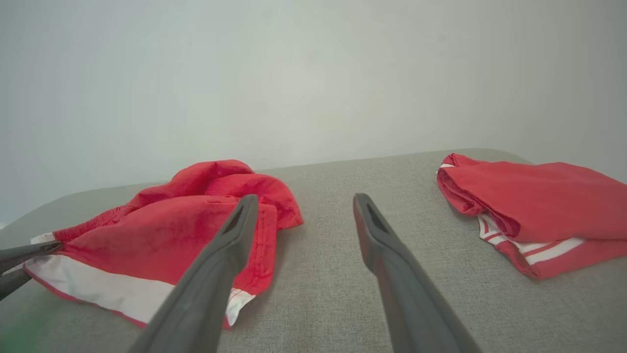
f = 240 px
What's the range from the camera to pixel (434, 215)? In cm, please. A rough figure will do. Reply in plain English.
Along the camera's viewing axis, pixel (434, 215) is 29cm out.
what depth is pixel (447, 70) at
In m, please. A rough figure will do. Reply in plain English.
Relative to the camera, pixel (447, 70) sits at a depth of 0.53m.
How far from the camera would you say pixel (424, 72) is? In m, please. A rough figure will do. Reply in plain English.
Pixel (424, 72) sits 0.54m from the camera.
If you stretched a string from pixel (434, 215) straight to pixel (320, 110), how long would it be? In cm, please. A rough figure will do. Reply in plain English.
The distance of pixel (434, 215) from pixel (320, 110) is about 40cm.
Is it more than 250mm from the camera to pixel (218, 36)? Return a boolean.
true
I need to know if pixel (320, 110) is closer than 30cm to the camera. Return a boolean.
false
